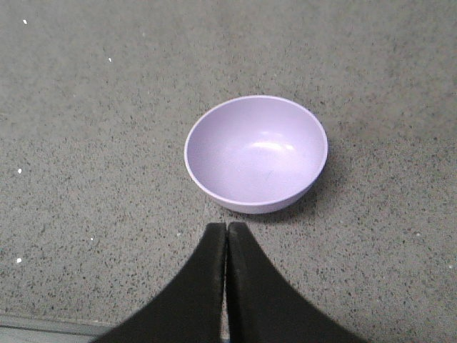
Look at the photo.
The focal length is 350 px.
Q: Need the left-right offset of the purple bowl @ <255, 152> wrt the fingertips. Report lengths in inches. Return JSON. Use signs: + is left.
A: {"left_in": -1.4}
